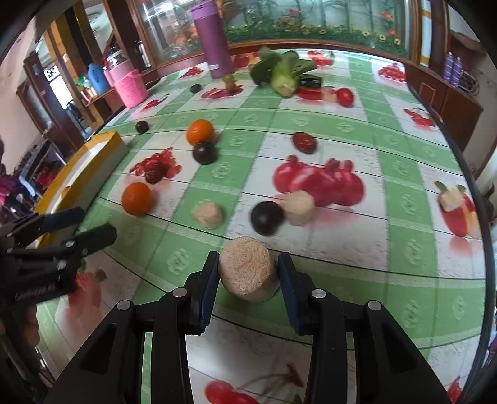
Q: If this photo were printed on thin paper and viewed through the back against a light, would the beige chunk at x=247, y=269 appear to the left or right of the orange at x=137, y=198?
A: Left.
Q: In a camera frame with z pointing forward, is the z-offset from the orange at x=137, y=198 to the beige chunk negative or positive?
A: Negative.
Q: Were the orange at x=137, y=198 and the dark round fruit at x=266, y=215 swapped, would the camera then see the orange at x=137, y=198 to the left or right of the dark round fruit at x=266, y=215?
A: Right.
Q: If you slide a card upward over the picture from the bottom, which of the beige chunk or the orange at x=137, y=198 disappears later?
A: The orange.
